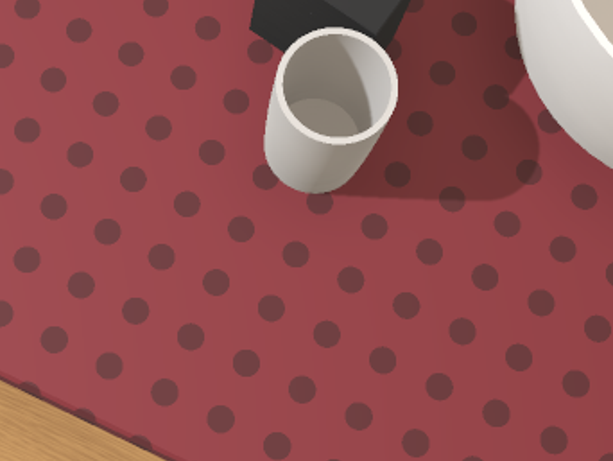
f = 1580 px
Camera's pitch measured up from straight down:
14 degrees
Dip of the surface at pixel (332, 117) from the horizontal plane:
1 degree
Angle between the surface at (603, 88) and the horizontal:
82 degrees
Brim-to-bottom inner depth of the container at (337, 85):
9 cm
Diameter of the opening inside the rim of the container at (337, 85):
5 cm
